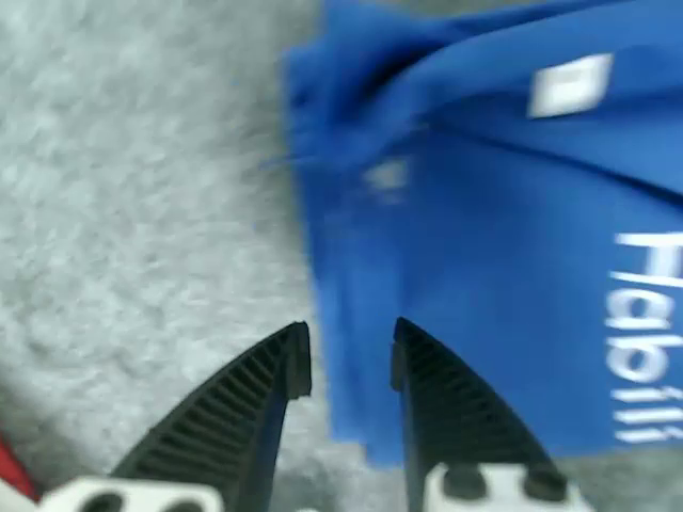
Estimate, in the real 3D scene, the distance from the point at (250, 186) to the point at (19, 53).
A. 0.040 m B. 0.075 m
B.
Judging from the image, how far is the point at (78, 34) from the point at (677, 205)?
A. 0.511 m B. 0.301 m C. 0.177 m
C.
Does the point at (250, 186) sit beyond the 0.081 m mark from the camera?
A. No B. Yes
B.
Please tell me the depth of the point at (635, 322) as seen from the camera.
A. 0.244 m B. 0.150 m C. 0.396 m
B.
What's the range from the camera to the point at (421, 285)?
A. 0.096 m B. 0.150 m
B.
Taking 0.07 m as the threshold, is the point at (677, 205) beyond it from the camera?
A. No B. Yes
B.
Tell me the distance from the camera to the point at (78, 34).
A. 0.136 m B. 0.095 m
A.
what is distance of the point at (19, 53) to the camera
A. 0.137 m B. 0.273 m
A.
